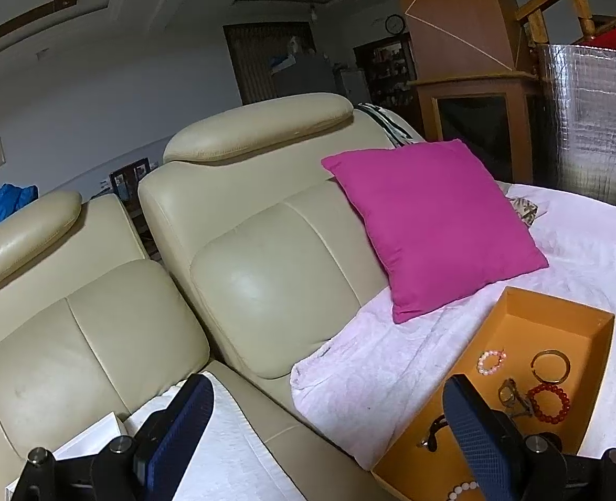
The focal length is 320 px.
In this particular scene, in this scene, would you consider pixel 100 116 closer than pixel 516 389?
No

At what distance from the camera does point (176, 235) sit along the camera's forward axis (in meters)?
0.635

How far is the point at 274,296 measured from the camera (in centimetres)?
56.9

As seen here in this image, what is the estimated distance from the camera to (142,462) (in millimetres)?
63

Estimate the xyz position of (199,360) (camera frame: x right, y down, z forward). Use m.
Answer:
(-0.235, 0.229, 0.633)

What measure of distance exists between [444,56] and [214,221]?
3.162 feet

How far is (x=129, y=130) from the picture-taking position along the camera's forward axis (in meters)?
3.387

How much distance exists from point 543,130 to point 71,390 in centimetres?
156.8

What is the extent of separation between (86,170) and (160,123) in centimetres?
109.2

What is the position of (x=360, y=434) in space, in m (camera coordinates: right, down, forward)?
(0.073, 0.259, 0.399)

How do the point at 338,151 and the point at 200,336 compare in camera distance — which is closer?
the point at 200,336

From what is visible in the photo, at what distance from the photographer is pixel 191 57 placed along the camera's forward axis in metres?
3.605

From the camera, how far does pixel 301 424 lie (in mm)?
464

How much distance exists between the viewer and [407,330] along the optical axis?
53.6 cm

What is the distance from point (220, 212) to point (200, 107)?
3903mm

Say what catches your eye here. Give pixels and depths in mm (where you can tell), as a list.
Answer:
- red bead bracelet (549, 403)
- small pink bead bracelet (491, 362)
- gold bangle (550, 366)
- orange box (557, 306): 383 mm
- cream leather sofa (80, 330): 495 mm

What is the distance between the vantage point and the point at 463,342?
462 millimetres

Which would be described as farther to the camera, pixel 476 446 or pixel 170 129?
pixel 170 129
